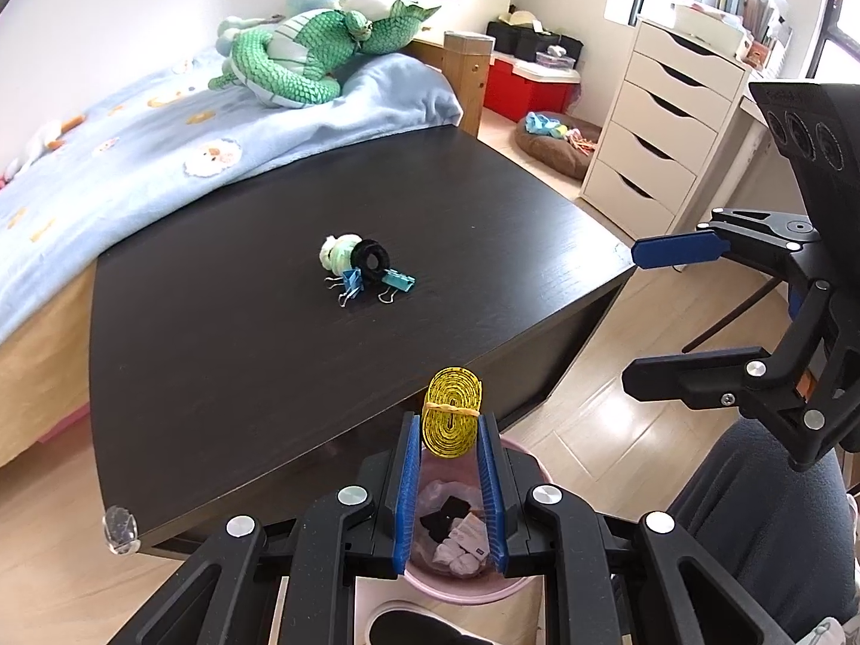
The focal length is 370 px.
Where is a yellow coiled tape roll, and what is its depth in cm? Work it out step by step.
Pixel: (452, 421)
Opposite edges: (443, 457), (458, 366)
Span in the image = sqrt((458 - 443)^2 + (457 - 366)^2) = 92 px
Physical span ≈ 3.1 cm
Depth = focal length * physical span / span in the image = 370 * 3.1 / 92 = 12.5 cm
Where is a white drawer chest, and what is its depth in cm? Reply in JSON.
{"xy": [660, 134], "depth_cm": 79.8}
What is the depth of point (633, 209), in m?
1.018
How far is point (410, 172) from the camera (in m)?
0.443
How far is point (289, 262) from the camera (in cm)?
32.8
